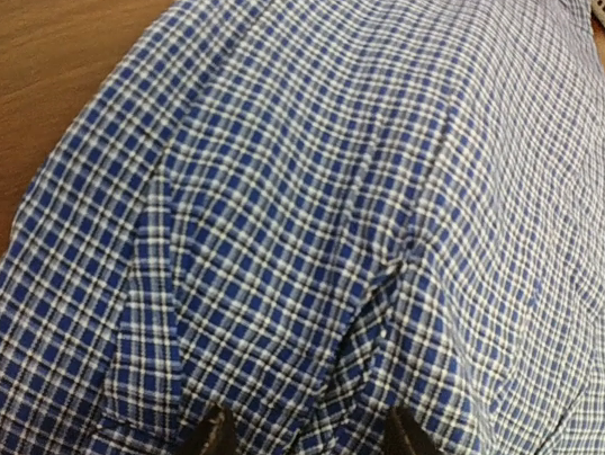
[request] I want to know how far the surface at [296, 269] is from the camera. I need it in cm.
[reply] 11.6 cm.
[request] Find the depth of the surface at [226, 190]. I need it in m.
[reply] 0.116 m.
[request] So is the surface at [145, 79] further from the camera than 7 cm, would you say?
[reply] Yep.
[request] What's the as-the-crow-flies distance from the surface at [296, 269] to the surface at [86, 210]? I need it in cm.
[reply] 6.8 cm.
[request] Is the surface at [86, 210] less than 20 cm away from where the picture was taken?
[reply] Yep.
